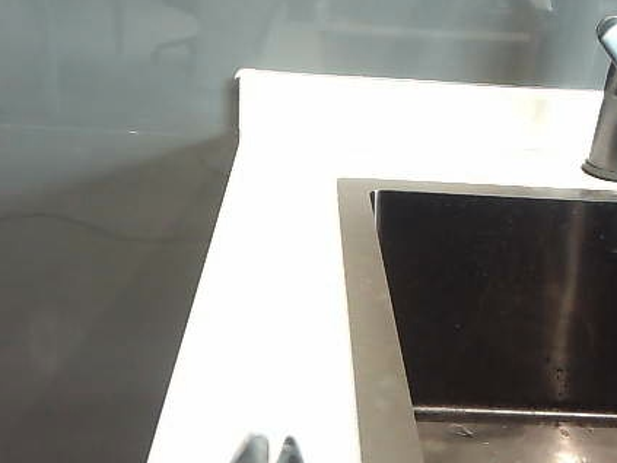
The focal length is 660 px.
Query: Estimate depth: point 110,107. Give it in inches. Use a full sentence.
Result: From the lens, point 110,107 is about 24.6 inches away.
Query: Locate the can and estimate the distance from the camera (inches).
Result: This photo doesn't show any can.
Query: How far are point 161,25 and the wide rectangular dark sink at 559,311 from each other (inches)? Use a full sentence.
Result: The actual distance between point 161,25 and the wide rectangular dark sink at 559,311 is close to 16.7 inches.
